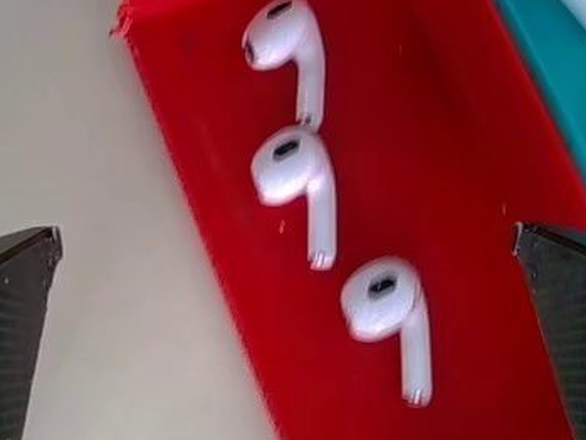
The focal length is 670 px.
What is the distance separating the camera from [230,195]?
0.23 meters

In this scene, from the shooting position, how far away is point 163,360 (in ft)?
0.71

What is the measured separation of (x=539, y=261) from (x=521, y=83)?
13.3 centimetres

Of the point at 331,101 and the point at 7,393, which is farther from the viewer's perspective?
the point at 331,101

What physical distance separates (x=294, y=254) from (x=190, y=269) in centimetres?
3.6

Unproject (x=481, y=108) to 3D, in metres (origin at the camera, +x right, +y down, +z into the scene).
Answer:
(0.067, -0.040, 0.240)

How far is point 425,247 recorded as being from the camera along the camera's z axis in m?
0.24

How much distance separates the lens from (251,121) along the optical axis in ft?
0.78

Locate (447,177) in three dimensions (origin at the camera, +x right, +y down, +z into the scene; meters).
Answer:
(0.056, -0.016, 0.243)

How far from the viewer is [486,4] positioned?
22.0 cm

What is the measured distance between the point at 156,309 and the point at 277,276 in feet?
0.14

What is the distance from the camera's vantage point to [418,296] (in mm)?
222

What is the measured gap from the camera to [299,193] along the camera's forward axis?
23.5cm

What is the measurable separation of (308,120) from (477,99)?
0.06m

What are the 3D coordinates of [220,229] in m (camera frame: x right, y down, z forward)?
(-0.025, 0.003, 0.230)

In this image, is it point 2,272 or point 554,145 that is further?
point 554,145

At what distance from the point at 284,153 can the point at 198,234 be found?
4.1cm

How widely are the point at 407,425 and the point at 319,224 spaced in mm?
72

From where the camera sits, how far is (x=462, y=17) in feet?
0.76

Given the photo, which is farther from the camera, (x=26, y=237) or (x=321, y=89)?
(x=321, y=89)

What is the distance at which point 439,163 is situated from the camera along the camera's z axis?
9.58 inches
